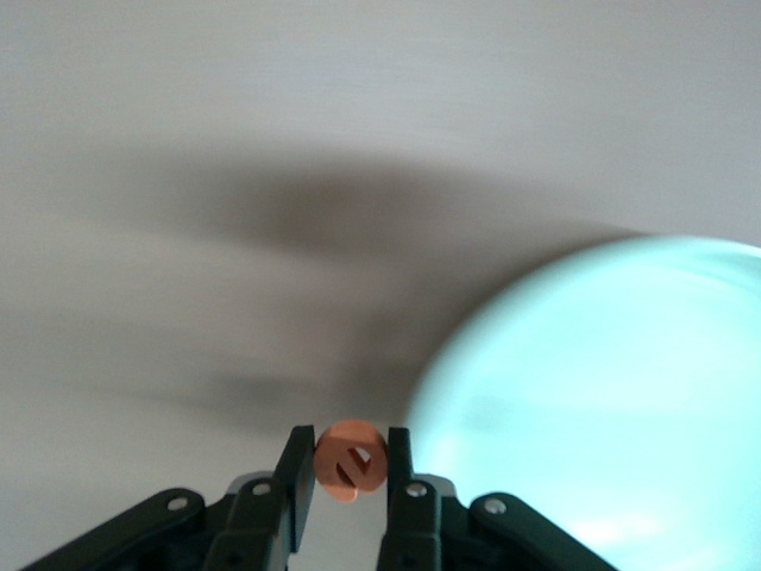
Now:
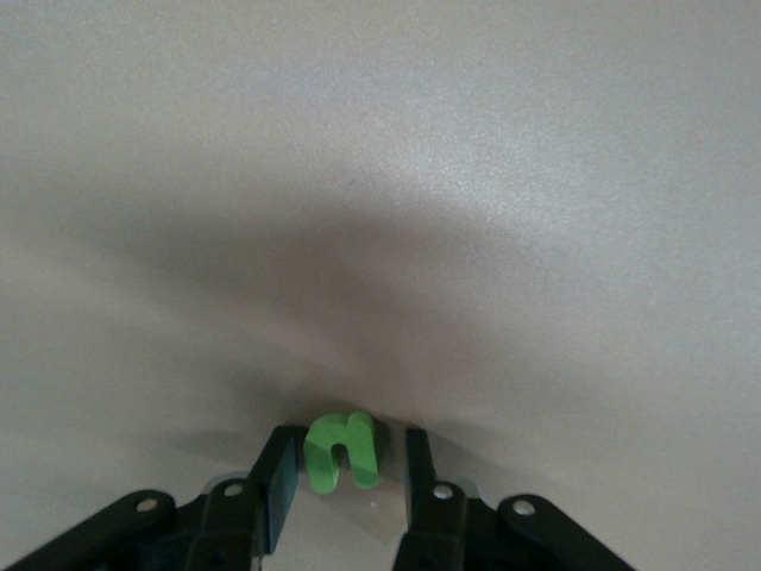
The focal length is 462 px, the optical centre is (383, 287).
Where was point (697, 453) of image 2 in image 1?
[130, 250]
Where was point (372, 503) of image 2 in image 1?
out of view
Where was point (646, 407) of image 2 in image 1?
[69, 220]
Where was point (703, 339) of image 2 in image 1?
[85, 151]
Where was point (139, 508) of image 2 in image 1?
on the gripper
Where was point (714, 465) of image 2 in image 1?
[148, 257]
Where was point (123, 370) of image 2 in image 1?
out of view
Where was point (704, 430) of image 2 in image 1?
[125, 228]
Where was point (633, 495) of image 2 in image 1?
[98, 297]
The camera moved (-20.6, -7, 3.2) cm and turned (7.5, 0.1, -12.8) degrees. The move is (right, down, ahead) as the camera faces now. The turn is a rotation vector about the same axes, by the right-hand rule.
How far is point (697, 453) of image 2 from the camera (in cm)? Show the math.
Same point in image 1: (130, 250)
Lens distortion: small
With the camera's turn undone = (130, 250) rotated by (-7.5, -0.1, 12.8) degrees = (139, 255)
Disparity in x = 139 - 697 = -558 px
Pixels from centre = 139 - 383 = -244 px
Depth = (focal length · move right - pixels from centre · move ahead) / disparity = (462 · (-20.6) - (-244) · 3.2) / (-558) = (-9517.2 - (-780.8)) / (-558) = -8736.4 / (-558) = 15.7 cm
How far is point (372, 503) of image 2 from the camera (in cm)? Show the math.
Same point in image 1: out of view, so can't triangulate
Depth by eye ≈ 16.0 cm
